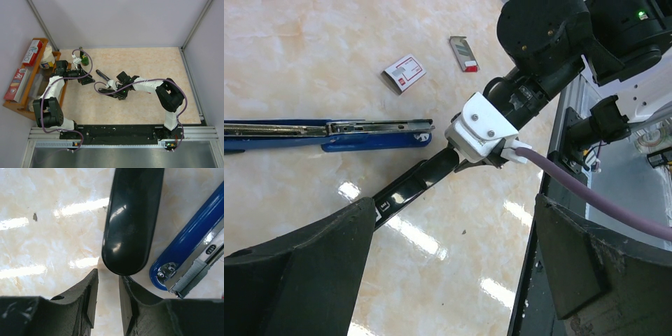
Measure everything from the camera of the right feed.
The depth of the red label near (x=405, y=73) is 41 cm.
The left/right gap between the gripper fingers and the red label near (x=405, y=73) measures 7 cm to the left.
